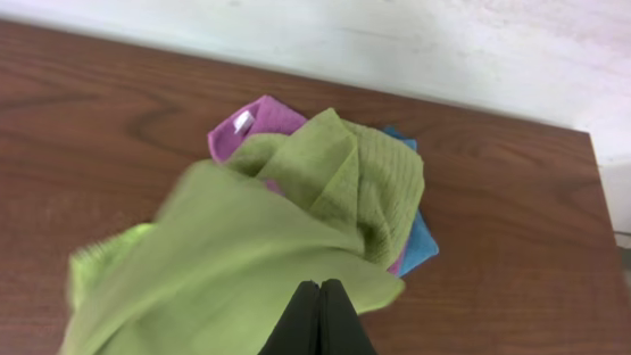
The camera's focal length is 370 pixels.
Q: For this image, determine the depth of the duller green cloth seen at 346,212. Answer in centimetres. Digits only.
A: 29.0
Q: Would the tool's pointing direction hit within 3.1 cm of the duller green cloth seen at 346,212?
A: no
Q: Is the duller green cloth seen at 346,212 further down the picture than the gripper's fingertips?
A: no
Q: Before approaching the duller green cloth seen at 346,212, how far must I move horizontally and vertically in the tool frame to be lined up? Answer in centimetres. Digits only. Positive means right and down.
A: (2.1, 7.5)
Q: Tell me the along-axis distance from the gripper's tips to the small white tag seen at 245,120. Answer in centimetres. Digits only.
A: 28.2
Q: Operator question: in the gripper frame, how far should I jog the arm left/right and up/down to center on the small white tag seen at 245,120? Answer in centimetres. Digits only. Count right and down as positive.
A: (-7.4, 3.0)
